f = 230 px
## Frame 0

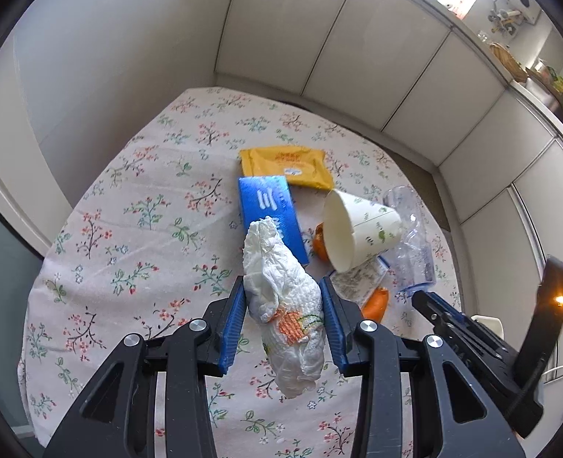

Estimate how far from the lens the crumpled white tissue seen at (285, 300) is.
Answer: Estimated at 10.1 cm.
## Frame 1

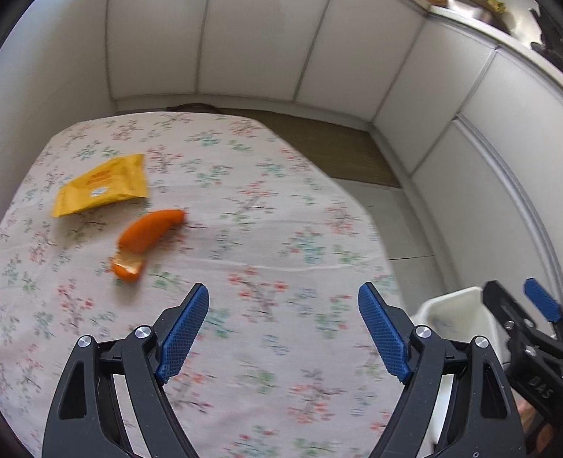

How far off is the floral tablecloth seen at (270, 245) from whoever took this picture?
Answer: 23.6 cm, roughly.
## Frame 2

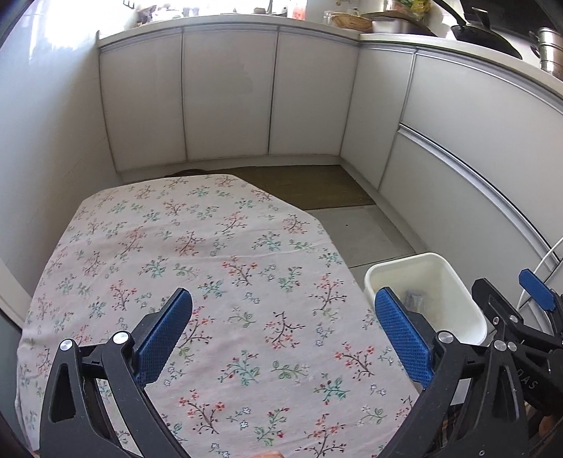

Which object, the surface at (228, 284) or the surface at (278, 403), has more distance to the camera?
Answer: The surface at (228, 284) is more distant.
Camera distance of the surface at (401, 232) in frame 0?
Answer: The depth is 23.6 cm.
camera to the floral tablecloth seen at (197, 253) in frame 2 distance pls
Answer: Around 35.8 cm.
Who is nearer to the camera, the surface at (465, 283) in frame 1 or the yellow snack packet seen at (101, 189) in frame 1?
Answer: The yellow snack packet seen at (101, 189) in frame 1 is closer.
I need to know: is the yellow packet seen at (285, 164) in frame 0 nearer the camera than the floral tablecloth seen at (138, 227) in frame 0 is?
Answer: No
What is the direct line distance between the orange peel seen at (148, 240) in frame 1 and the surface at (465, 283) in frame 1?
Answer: I'd say 75.7 cm.
